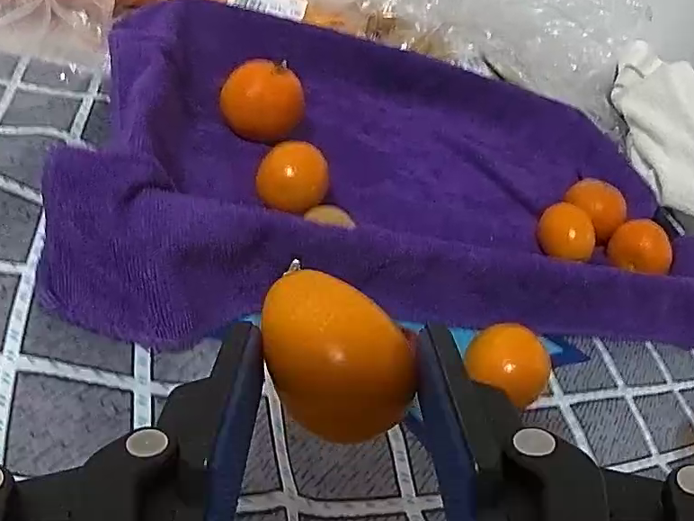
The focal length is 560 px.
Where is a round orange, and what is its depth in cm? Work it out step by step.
Position in the image: (259, 103)
Edges: (219, 100), (304, 100)
Span in the image = 304 - 219 = 85 px
True span ~ 4.2 cm
Distance from the camera = focal length * true span / span in the image = 560 * 4.2 / 85 = 27.7 cm
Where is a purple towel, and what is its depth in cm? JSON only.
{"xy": [444, 163], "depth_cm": 33.4}
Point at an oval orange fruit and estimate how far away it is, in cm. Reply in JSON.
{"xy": [509, 358], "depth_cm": 18.9}
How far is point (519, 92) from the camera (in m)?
0.41
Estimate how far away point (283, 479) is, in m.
0.15
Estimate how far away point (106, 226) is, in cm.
16.1
